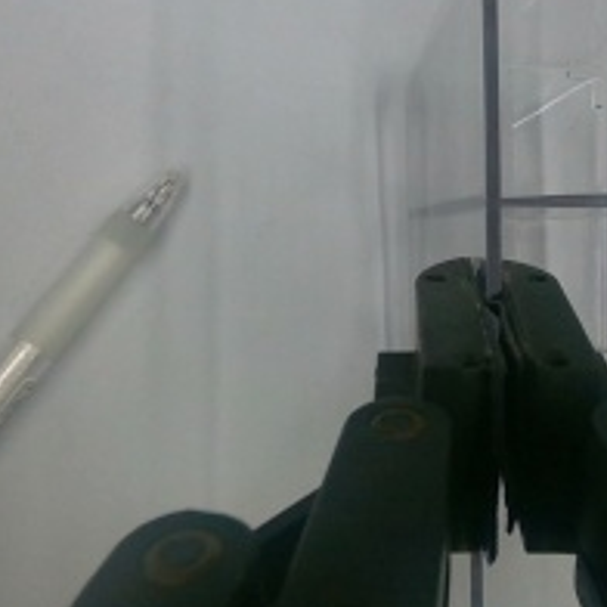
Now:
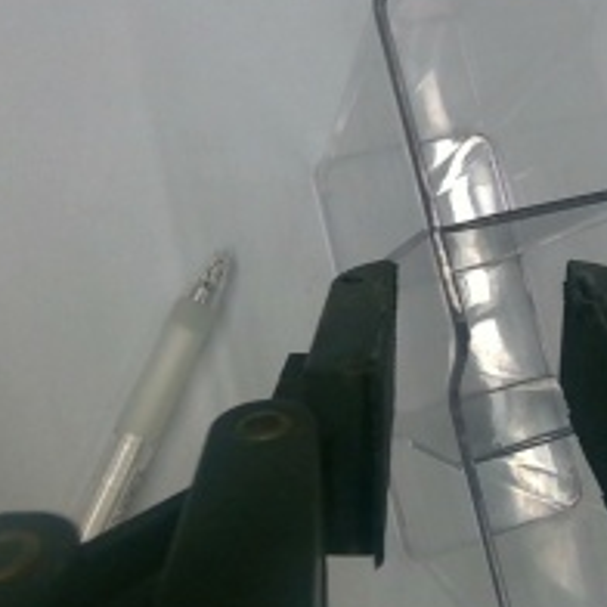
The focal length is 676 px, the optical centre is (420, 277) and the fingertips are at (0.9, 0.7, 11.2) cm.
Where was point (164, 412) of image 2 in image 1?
[71, 327]
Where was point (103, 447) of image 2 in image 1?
out of view
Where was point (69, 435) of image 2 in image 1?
out of view
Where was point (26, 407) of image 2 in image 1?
out of view
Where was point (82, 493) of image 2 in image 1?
out of view
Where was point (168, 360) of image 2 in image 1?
[89, 274]
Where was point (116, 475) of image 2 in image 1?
[2, 382]
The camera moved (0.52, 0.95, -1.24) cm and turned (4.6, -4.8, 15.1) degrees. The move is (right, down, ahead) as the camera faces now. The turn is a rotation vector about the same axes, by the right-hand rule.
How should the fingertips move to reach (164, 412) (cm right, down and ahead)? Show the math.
Same point in image 1: (71, 327)
Lens distortion: small
Without the rotation = (71, 327) rotated by (-4.6, 4.8, -15.1) degrees = (166, 459)
Parallax in y = 459 - 412 = 47 px
Pixels from centre = 459 - 277 = 182 px
Depth = (focal length * move down - pixels from centre * move ahead) / parallax = (676 * 0.95 - 182 * (-1.24)) / 47 = (642.2 - (-225.68)) / 47 = 867.88 / 47 = 18.5 cm
Right of the camera = (x - centre x) * depth / focal length = (164 - 420) * 18.5 / 676 = -7.0 cm
Down from the camera = (y - centre y) * depth / focal length = (412 - 277) * 18.5 / 676 = 3.7 cm
Offset = (right, down, depth) - fingertips = (-7.0, 3.7, 18.5) - (0.9, 0.7, 11.2) = (-7.9, 3.0, 7.3) cm
Between the fingers? no
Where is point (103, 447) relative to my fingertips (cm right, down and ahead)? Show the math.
Same point in image 1: out of view, so can't triangulate
Depth by eye ≈ 18.4 cm
Right of the camera = (x - centre x) * depth / focal length = (103 - 420) * 18.4 / 676 = -8.6 cm
Down from the camera = (y - centre y) * depth / focal length = (447 - 277) * 18.4 / 676 = 4.6 cm
Offset = (right, down, depth) - fingertips = (-8.6, 4.6, 18.4) - (0.9, 0.7, 11.2) = (-9.5, 3.9, 7.2) cm
Between the fingers? no
